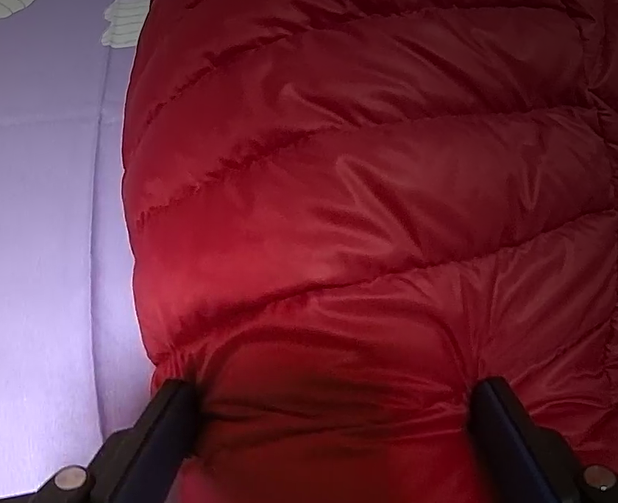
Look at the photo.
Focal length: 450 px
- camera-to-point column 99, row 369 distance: 14.3 centimetres
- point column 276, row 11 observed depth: 9.9 centimetres
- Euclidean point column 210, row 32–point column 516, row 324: 10.6 centimetres
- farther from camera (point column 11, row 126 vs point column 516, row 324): point column 11, row 126
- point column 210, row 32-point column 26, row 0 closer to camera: point column 210, row 32
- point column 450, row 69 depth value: 9.4 centimetres
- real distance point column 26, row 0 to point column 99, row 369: 30.0 centimetres
